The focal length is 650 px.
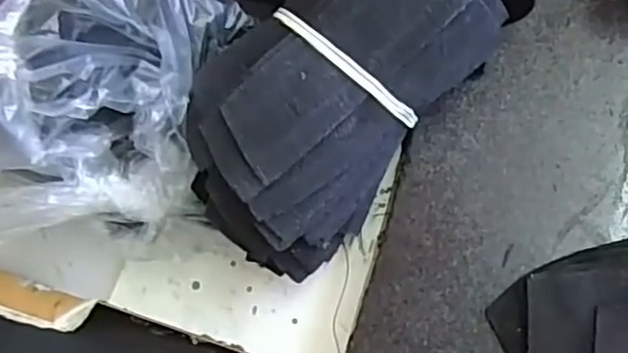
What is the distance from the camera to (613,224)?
27.1 centimetres

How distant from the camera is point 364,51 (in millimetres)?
246

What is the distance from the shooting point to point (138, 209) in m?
0.283

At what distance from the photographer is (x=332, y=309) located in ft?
1.020

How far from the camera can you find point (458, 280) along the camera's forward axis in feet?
0.929

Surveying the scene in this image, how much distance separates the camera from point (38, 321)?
0.336 m

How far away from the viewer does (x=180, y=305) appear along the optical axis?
32.7cm

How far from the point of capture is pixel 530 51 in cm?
29.2

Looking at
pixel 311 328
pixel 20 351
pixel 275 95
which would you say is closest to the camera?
pixel 275 95

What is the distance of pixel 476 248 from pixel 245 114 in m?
0.118

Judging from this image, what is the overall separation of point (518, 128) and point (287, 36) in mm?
114

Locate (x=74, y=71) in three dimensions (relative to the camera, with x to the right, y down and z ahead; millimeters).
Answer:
(-79, -35, 235)

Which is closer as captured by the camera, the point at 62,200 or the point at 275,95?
the point at 275,95

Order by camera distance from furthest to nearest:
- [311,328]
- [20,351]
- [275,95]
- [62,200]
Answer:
[20,351]
[311,328]
[62,200]
[275,95]

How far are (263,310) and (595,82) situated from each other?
0.624 ft

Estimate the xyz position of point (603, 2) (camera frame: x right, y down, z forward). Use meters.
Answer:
(0.135, -0.082, 0.287)

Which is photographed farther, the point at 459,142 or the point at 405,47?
the point at 459,142

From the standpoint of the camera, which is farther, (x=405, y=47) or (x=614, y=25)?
(x=614, y=25)

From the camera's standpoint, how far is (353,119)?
0.827ft

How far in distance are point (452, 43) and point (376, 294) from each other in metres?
0.117

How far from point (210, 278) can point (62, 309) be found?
7.1cm

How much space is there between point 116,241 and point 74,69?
0.101 metres

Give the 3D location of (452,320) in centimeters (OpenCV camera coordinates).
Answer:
(6.2, 6.4, 28.1)
